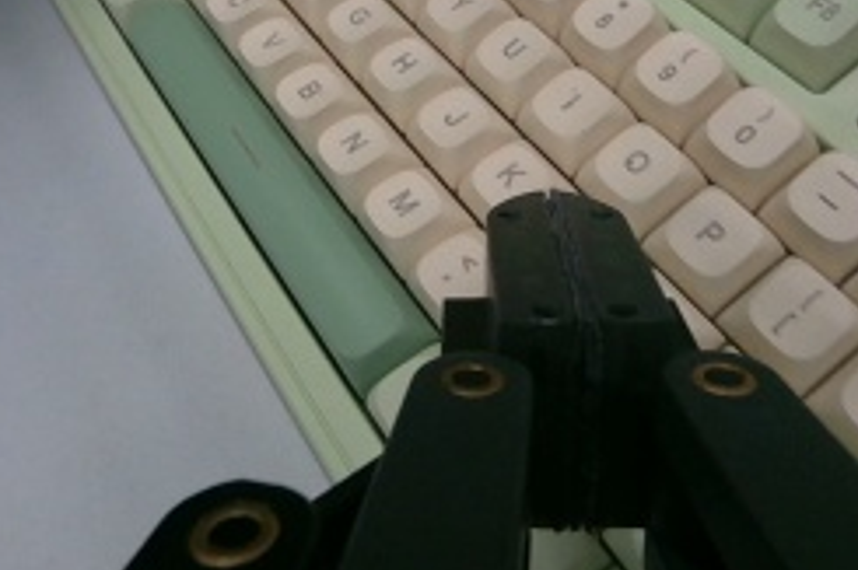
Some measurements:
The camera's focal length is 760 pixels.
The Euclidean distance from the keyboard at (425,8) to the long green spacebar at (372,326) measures 0.08 m.
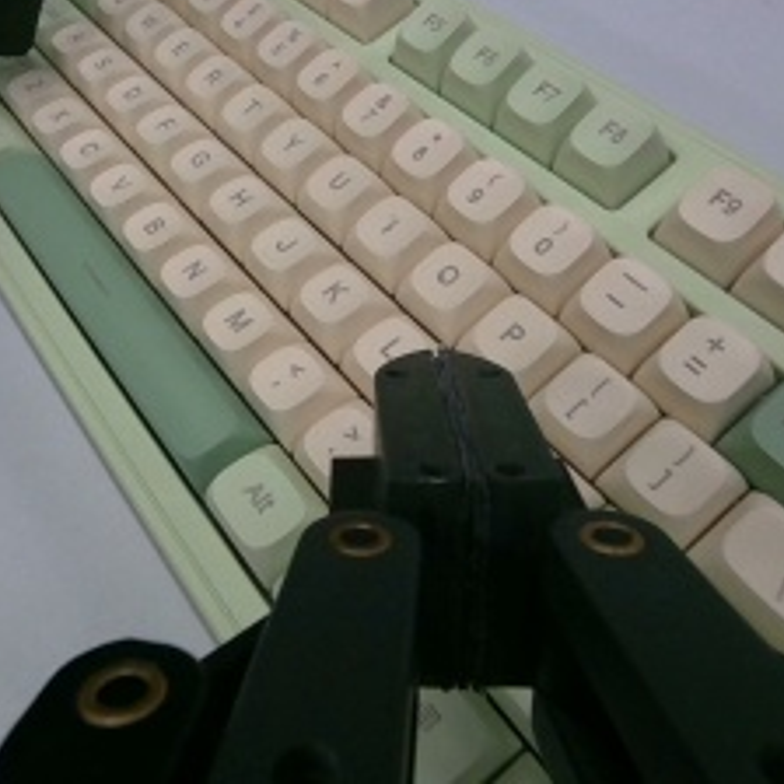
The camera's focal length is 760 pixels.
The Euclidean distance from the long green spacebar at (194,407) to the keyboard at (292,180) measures 0.06 m.
